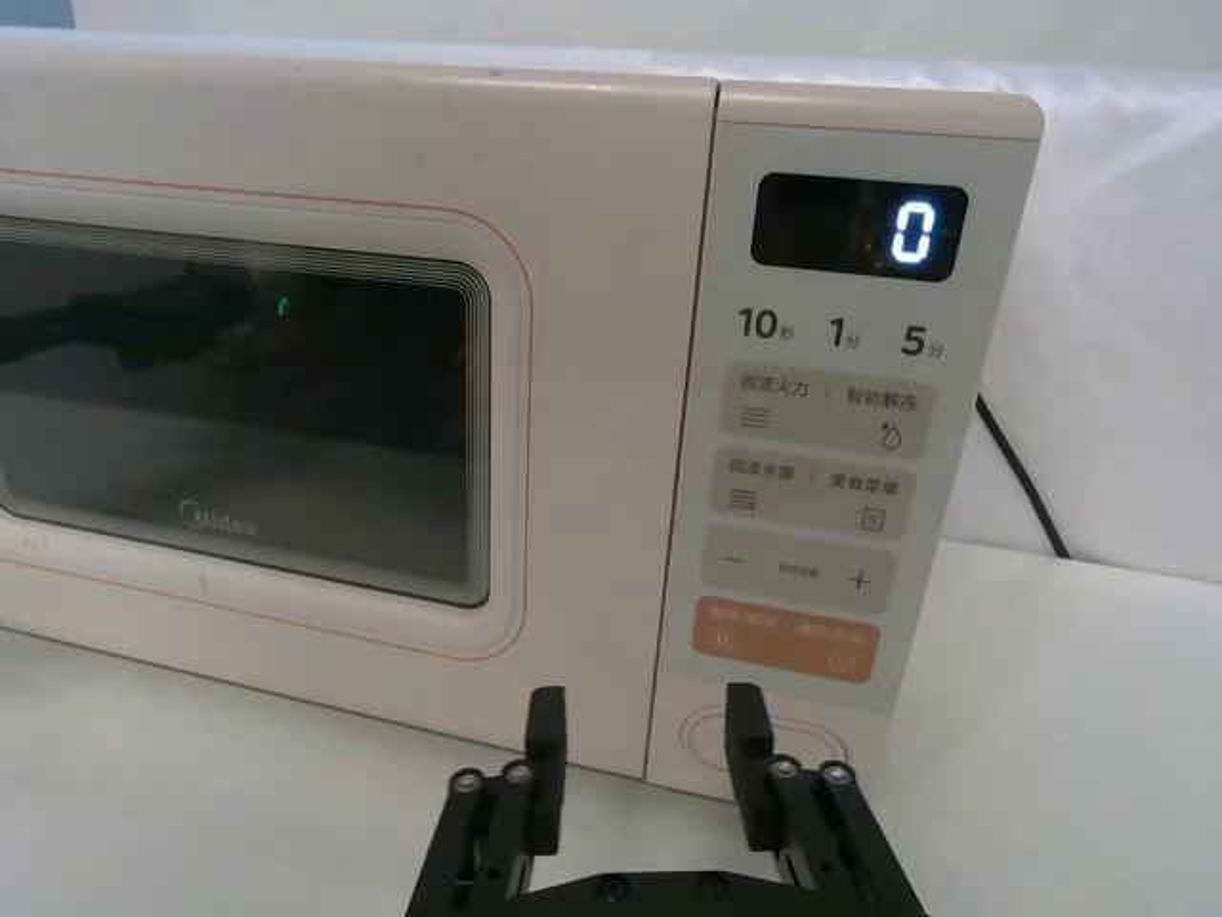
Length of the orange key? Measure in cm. 6
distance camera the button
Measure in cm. 25
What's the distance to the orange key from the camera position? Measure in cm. 24
